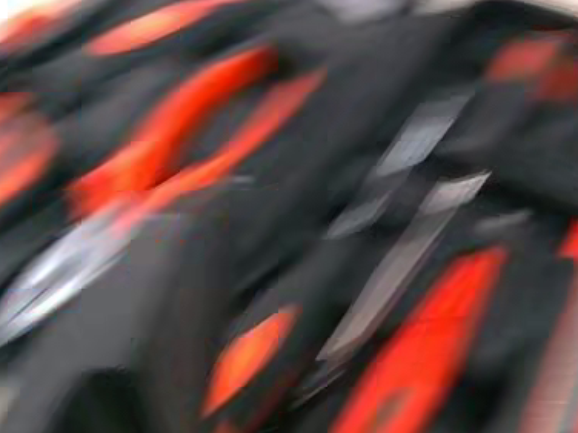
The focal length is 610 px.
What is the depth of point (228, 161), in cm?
21.3
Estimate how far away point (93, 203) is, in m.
0.203
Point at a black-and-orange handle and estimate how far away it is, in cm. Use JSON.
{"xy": [401, 389], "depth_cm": 16.6}
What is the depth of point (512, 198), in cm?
21.0
